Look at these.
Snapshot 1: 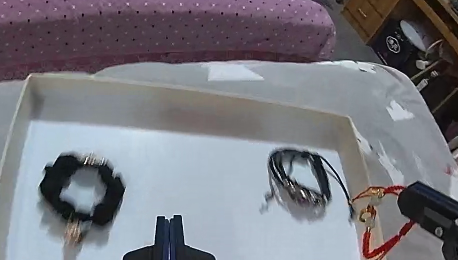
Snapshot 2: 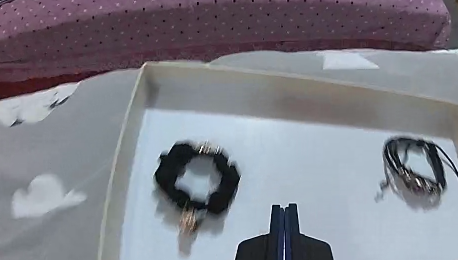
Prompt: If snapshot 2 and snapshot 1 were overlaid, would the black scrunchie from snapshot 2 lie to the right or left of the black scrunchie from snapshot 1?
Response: right

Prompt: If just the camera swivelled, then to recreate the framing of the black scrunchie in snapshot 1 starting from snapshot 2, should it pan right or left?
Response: right

